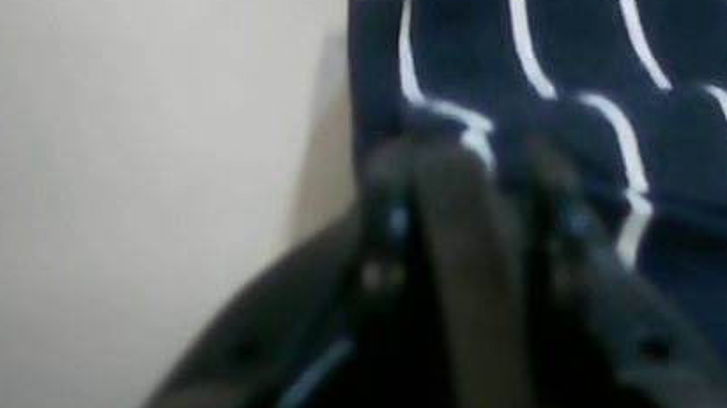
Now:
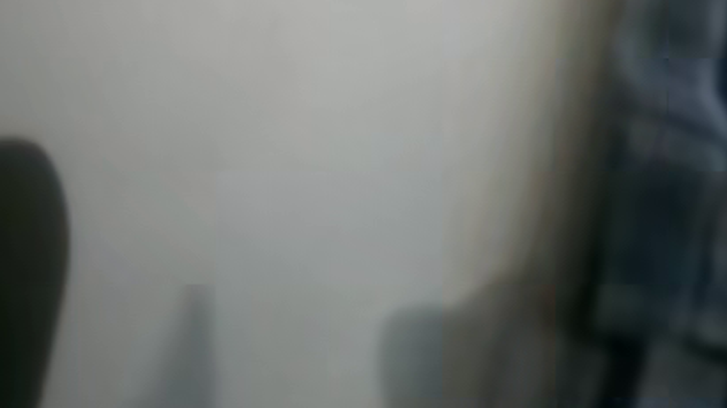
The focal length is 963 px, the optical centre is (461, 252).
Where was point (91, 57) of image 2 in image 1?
out of view
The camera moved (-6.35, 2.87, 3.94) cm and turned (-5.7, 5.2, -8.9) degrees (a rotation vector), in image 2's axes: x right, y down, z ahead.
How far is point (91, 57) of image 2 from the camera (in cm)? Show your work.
In image 1: out of view, so can't triangulate
Depth ~ 16.7 cm
